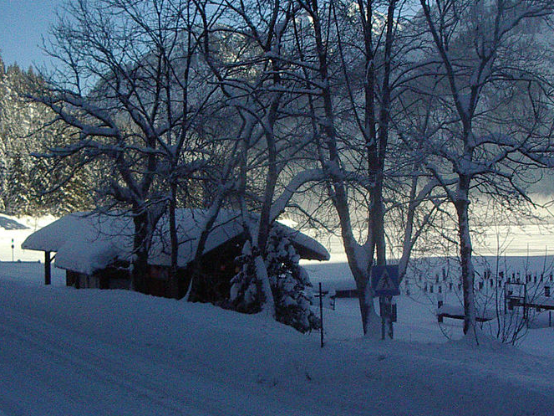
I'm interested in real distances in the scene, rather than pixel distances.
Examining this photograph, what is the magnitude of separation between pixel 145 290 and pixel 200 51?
8207 millimetres

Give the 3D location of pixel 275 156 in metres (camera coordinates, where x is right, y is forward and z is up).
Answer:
(-0.04, 13.98, 1.24)

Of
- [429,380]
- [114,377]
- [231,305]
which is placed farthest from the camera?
[231,305]

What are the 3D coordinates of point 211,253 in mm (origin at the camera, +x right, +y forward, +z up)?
(-2161, 19277, -1490)

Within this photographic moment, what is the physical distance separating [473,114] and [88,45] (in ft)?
36.5

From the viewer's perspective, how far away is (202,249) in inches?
621

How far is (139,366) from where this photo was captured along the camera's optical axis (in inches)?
380

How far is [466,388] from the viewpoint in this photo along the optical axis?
6.91 metres

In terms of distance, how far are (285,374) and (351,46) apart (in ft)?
26.9

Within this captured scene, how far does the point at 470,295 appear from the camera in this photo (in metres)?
11.7

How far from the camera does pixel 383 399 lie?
7359 millimetres

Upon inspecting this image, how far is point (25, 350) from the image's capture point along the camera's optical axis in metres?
10.8

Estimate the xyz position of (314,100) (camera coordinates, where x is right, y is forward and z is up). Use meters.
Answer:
(0.90, 14.01, 2.57)

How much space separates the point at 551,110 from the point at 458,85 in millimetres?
3056

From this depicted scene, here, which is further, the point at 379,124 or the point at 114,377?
the point at 379,124

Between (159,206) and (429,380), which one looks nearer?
(429,380)

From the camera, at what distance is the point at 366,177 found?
1252 centimetres

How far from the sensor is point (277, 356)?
9.05 m

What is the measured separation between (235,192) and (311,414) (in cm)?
838

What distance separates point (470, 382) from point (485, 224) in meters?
7.26

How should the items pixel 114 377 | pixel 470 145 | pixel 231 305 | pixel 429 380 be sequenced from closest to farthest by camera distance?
pixel 429 380 < pixel 114 377 < pixel 470 145 < pixel 231 305

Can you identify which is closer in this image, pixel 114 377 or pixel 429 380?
pixel 429 380

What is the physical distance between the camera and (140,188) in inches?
677
